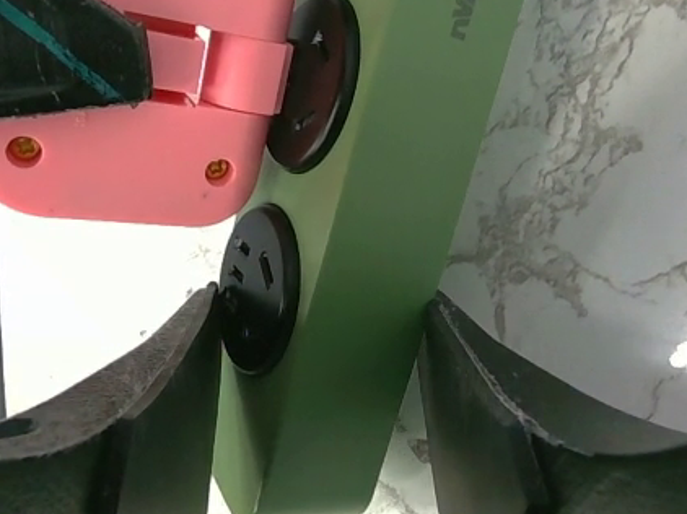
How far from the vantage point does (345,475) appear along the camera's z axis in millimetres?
135

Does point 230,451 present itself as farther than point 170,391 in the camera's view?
Yes

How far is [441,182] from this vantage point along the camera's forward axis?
4.74 inches

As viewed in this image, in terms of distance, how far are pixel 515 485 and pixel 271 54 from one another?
0.09 meters

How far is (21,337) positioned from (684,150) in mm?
403

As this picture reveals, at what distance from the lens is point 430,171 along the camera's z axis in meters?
0.12

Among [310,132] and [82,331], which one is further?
[82,331]

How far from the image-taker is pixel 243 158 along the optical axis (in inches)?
5.00

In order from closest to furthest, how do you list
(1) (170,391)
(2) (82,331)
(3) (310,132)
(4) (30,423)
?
(4) (30,423) < (1) (170,391) < (3) (310,132) < (2) (82,331)

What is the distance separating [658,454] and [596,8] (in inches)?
4.72

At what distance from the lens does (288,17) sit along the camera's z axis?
4.72 inches

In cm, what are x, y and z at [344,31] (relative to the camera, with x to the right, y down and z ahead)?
(0.0, -4.1, 11.3)

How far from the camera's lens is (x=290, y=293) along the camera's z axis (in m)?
0.12

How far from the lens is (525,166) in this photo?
0.476 ft

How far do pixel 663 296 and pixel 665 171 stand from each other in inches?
0.94

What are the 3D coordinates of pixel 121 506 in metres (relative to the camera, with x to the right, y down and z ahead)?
(-0.026, 0.029, 0.075)

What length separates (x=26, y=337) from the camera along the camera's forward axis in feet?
1.31

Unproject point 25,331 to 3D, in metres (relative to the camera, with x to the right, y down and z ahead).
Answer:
(-0.203, 0.047, 0.404)

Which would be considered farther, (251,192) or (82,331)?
(82,331)

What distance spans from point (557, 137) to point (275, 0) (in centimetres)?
6.8

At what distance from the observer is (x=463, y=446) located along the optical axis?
0.11 metres

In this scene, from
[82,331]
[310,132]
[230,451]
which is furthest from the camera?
[82,331]

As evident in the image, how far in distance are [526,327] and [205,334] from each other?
68 millimetres
